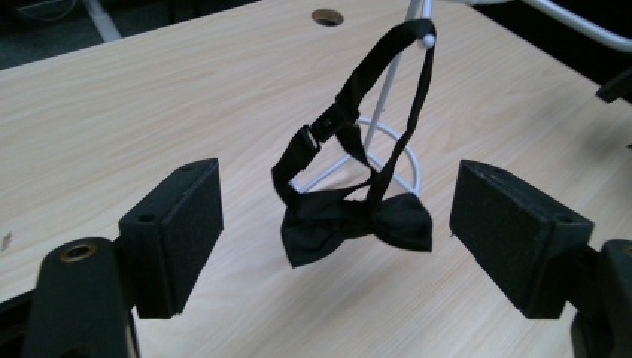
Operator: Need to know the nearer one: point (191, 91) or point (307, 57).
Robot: Point (191, 91) is closer to the camera.
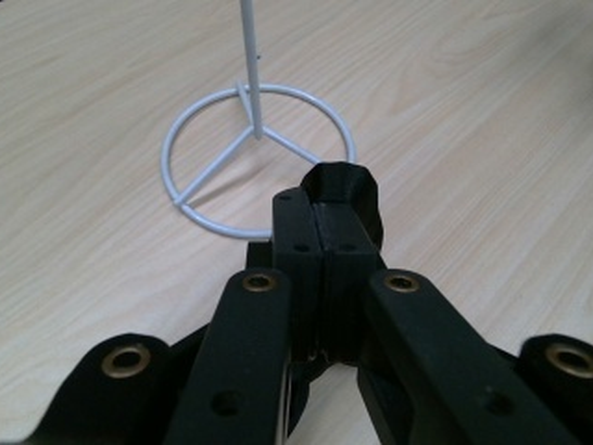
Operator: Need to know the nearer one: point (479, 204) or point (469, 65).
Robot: Point (479, 204) is closer to the camera.
